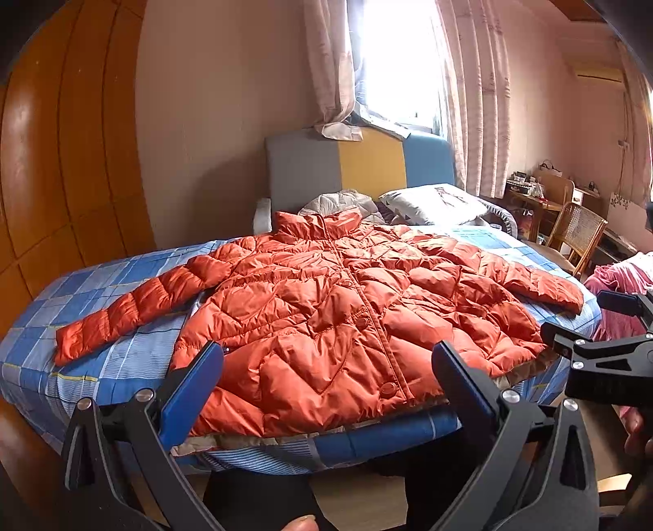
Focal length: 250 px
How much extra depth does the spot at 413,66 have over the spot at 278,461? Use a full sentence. Behind the spot at 278,461, at a greater camera distance, sits the spot at 413,66, by 951 mm.
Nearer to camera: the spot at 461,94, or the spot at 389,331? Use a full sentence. In this photo, of the spot at 461,94 and the spot at 389,331, the one closer to the camera is the spot at 389,331.
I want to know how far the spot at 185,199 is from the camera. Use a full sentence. The z-distance from the camera to the spot at 185,199 is 1401 mm.
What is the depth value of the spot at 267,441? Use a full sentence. From the lens, the spot at 267,441 is about 209 mm away.
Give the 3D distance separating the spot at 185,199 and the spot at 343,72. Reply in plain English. Straight-line distance, the spot at 185,199 to the spot at 343,72: 1215 mm.
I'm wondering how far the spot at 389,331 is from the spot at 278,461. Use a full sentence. The spot at 278,461 and the spot at 389,331 sit about 200 mm from each other.
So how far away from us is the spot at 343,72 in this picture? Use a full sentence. In camera coordinates, the spot at 343,72 has a depth of 1017 mm.
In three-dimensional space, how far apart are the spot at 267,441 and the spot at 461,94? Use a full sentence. In the real scene, the spot at 267,441 and the spot at 461,94 are separated by 1840 mm, point to point.
